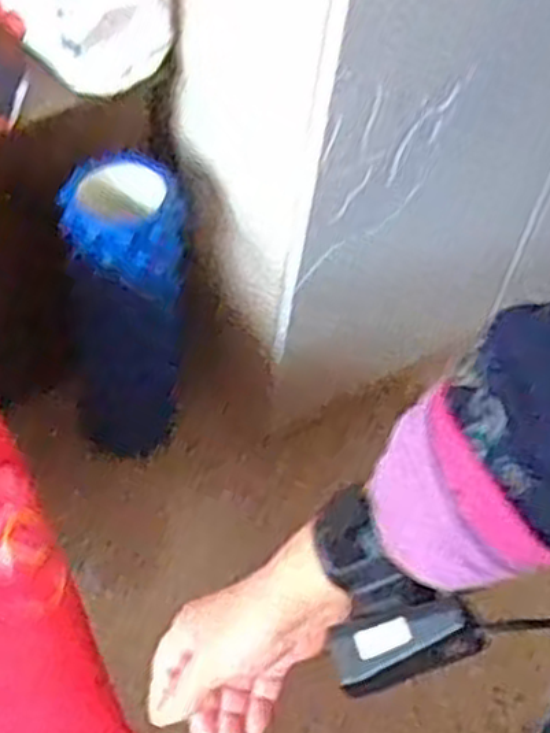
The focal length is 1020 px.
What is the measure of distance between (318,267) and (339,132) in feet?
0.701

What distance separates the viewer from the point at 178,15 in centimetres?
115.5

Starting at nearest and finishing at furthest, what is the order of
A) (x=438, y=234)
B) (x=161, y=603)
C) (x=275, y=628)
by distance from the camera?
(x=275, y=628)
(x=438, y=234)
(x=161, y=603)

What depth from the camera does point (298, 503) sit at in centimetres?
154.5

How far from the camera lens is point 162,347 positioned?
4.579 ft

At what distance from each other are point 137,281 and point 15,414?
344 millimetres

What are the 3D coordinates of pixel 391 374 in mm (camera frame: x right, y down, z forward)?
(161, 14, 1462)

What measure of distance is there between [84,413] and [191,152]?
0.399 metres

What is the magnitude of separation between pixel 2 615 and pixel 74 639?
0.178ft

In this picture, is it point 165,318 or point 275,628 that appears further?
point 165,318

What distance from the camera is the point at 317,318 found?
135.4 cm

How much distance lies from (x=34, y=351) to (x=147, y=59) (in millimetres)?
419

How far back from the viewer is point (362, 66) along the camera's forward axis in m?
1.040

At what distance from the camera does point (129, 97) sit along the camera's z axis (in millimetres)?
1191

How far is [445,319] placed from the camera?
54.75 inches

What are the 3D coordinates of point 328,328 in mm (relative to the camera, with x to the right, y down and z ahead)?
(69, -48, 1376)

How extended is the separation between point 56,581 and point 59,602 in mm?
20

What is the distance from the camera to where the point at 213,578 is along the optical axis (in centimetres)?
154.2

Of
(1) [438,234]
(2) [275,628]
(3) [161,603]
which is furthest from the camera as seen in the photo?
(3) [161,603]

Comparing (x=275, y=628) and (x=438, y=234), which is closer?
(x=275, y=628)

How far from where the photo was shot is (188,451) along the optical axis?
1484 mm

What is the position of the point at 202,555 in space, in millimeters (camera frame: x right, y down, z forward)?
(-110, 287, 1530)
